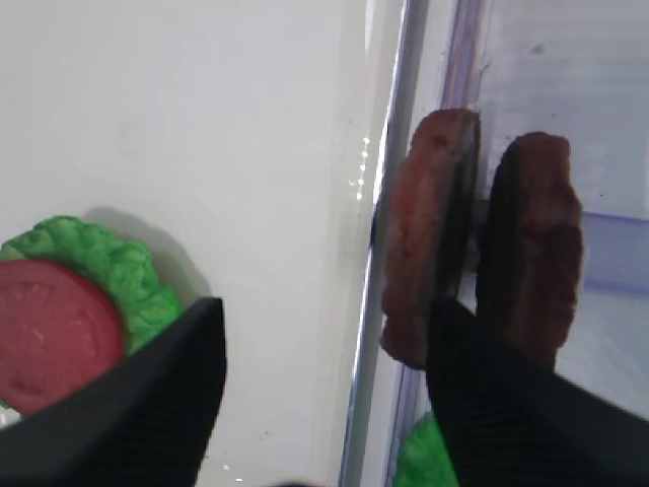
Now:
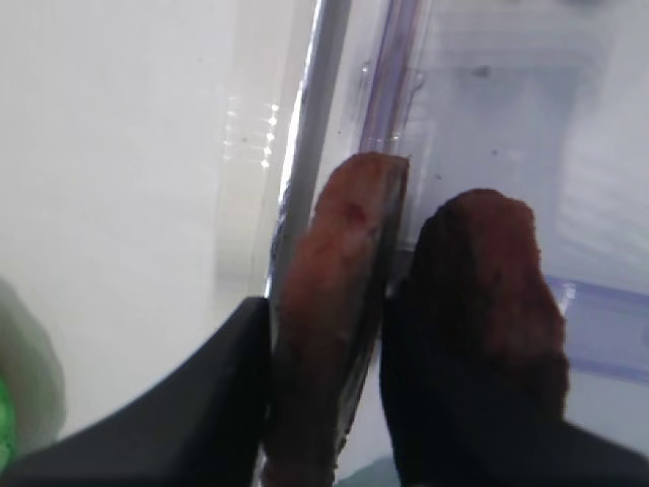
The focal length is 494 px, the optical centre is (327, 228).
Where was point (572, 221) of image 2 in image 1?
[627, 166]
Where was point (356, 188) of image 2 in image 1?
[439, 126]
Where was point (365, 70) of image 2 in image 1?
[441, 58]
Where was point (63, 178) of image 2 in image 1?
[219, 162]
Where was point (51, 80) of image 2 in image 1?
[210, 91]
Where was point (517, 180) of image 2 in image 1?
[575, 134]
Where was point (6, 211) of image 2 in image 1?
[179, 189]
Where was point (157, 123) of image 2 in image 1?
[285, 115]
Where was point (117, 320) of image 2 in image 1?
[258, 268]
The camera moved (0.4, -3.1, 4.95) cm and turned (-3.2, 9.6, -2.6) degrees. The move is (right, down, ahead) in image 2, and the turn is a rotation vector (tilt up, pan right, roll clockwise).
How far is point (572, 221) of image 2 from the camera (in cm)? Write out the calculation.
Match in image 1: (627, 166)
Lens distortion: small
With the camera's turn undone = (627, 166) rotated by (3.2, -9.6, 2.6) degrees = (528, 155)
Shift in y = 155 - 221 = -66 px
Pixels from centre = 155 - 228 = -73 px
Depth = (focal length * move down - pixels from centre * move ahead) / shift = (494 * (-3.1) - (-73) * 4.95) / (-66) = (-1531.4 - (-361.35)) / (-66) = -1170.05 / (-66) = 17.7 cm
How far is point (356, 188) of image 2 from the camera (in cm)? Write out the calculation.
Match in image 1: (439, 126)
Lens distortion: small
With the camera's turn undone = (439, 126) rotated by (3.2, -9.6, 2.6) degrees = (360, 103)
Shift in y = 103 - 188 = -85 px
Pixels from centre = 103 - 228 = -125 px
Depth = (focal length * move down - pixels from centre * move ahead) / shift = (494 * (-3.1) - (-125) * 4.95) / (-85) = (-1531.4 - (-618.75)) / (-85) = -912.65 / (-85) = 10.7 cm
